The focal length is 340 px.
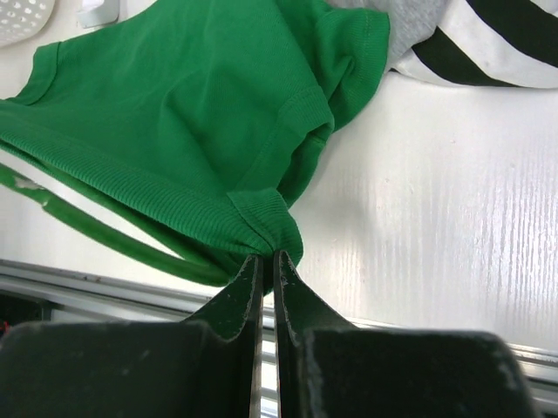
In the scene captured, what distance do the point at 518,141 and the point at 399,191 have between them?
0.08m

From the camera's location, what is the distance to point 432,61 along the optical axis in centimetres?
21.6

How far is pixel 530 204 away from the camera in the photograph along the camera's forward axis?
8.29 inches

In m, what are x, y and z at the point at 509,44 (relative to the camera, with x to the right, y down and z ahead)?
(0.131, -0.095, 0.191)

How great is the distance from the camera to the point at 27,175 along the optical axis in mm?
410

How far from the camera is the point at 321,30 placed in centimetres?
22.2

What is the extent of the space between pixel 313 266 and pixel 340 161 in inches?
3.29

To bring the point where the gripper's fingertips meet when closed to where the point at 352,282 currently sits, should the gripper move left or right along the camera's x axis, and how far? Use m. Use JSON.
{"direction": "right", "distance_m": 0.059}

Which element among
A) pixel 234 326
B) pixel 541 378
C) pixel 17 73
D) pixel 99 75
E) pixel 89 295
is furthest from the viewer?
pixel 17 73

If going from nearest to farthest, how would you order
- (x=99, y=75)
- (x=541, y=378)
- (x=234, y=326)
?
(x=234, y=326)
(x=541, y=378)
(x=99, y=75)

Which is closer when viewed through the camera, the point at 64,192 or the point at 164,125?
the point at 164,125

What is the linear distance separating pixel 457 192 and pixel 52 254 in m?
0.42

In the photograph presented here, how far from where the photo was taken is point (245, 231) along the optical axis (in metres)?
0.14

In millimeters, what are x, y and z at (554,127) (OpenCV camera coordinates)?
(168, -51, 205)

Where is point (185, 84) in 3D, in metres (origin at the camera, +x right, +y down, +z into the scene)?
(-0.071, -0.097, 0.259)

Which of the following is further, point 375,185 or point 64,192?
point 64,192

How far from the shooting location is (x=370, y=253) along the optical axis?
24.9cm

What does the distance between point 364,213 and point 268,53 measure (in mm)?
129

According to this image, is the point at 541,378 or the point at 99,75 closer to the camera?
the point at 541,378

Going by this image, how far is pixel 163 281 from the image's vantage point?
1.070 ft

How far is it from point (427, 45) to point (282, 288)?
19.3 centimetres

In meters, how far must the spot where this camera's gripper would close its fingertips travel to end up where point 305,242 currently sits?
0.12

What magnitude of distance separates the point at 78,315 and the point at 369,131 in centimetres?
35.6

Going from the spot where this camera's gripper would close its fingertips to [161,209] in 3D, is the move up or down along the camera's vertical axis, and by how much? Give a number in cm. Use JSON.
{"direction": "up", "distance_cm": 2.1}

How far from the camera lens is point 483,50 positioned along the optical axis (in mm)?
199

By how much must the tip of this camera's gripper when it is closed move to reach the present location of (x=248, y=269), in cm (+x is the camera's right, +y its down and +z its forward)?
(-0.7, 0.0, -3.1)

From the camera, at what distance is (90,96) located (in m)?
0.30
